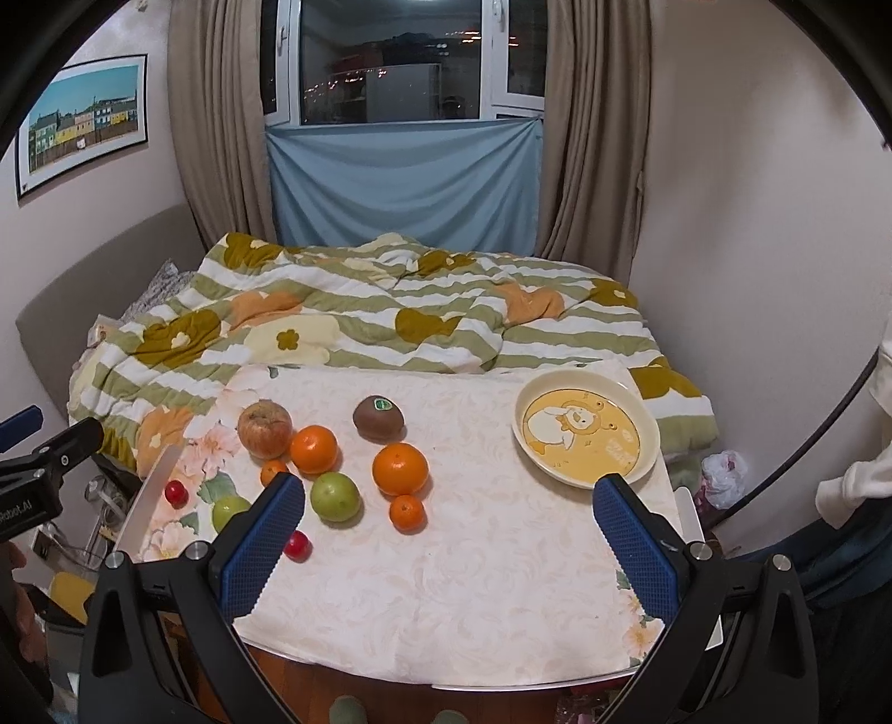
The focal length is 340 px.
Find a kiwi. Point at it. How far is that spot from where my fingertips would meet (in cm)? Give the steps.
Where the fingertips would meet: pixel (449, 475), depth ≈ 12.9 cm
Kiwi: pixel (378, 418), depth ≈ 39.6 cm
Ahead = object depth - fingertip depth = 39.6 - 12.9 = 26.7 cm
Right of the fingertips ≈ -8.1 cm
Down from the fingertips ≈ 0.7 cm
Distance = √(ahead² + right² + down²) = √(26.7² + (-8.1)² + 0.7²) = 27.9 cm
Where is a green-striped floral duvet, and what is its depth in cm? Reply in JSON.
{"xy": [363, 318], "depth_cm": 92.1}
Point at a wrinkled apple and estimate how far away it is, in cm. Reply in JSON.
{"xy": [265, 427], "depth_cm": 35.1}
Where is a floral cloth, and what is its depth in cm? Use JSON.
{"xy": [491, 557], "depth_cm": 30.3}
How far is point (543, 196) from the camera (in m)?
1.29
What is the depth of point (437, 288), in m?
1.11
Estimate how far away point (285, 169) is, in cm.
130.6
